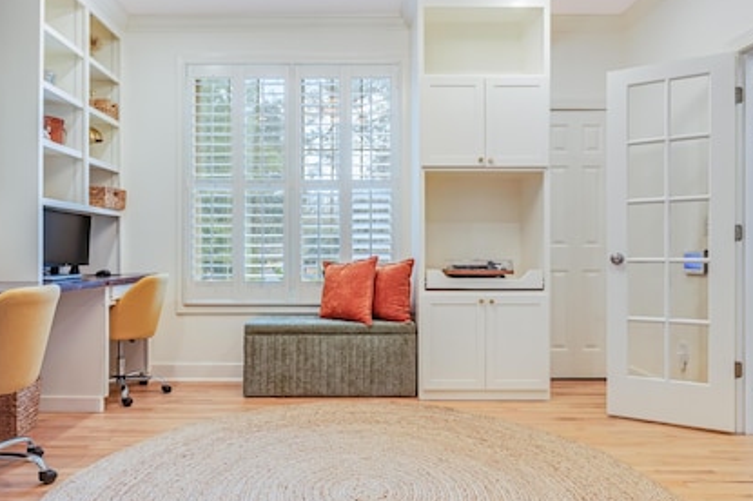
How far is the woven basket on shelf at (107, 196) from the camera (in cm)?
380.1
